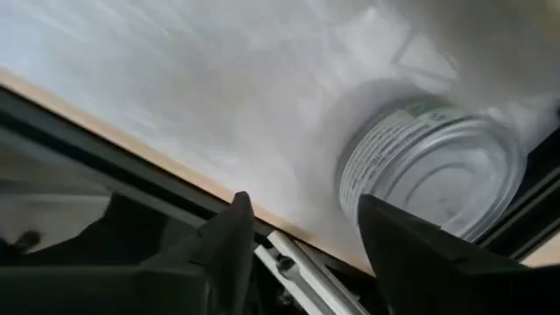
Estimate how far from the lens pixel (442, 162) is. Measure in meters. 0.153
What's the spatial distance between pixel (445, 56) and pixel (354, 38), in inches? 2.0
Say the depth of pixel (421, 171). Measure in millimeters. 153
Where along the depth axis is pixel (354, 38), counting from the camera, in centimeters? 11.8
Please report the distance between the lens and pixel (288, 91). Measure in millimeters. 123
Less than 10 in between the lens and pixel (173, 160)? Yep
